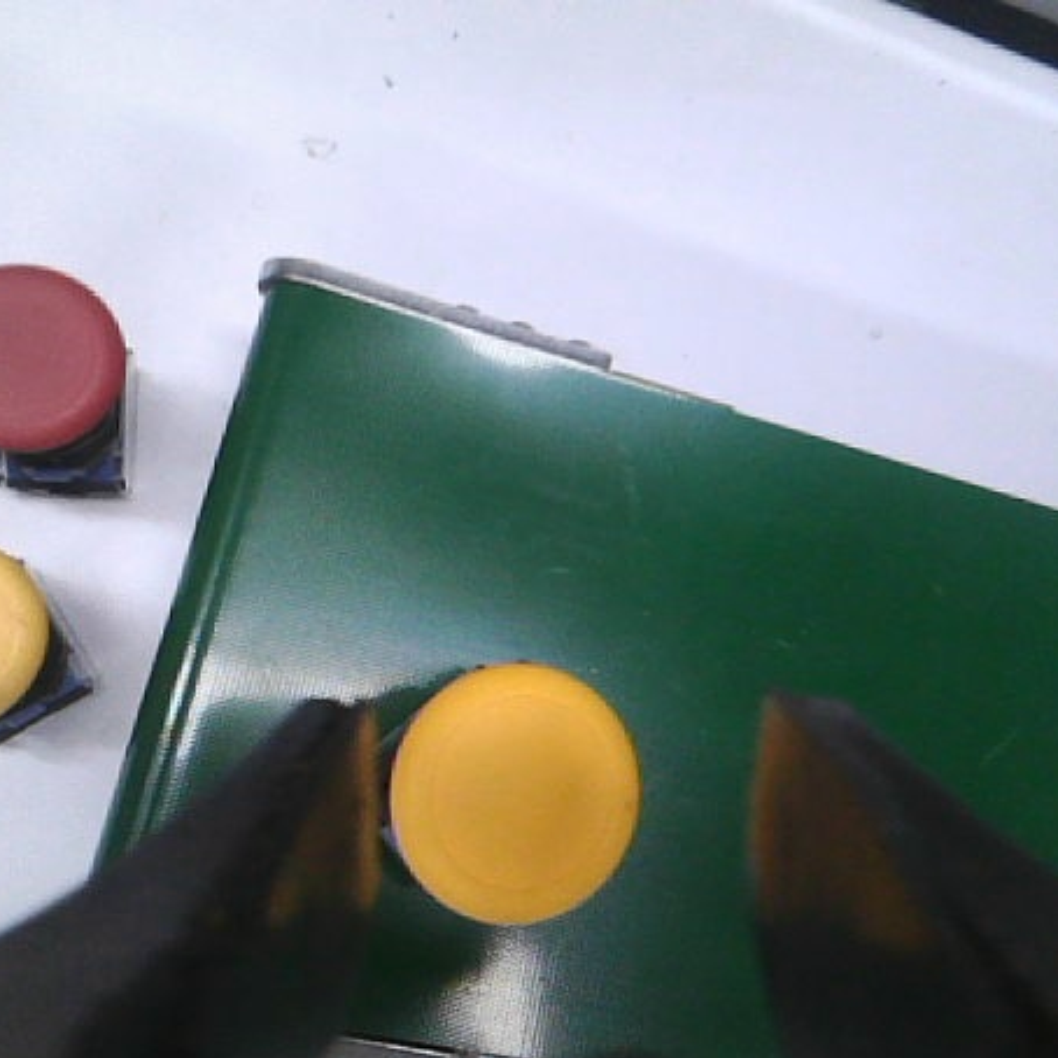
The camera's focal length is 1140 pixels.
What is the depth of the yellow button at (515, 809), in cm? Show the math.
Physical size ≈ 4.0 cm
Opposite edges: (515, 665), (515, 924)
Apparent size = 924 − 665 = 259 px
Distance = focal length × physical size ÷ apparent size = 1140 × 4.0 ÷ 259 = 17.6 cm
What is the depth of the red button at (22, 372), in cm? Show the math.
Physical size ≈ 3.7 cm
Opposite edges: (22, 266), (22, 450)
Apparent size = 450 − 266 = 184 px
Distance = focal length × physical size ÷ apparent size = 1140 × 3.7 ÷ 184 = 22.9 cm
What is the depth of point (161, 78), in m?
0.32
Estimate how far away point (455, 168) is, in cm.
34.1
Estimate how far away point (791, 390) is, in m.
0.36
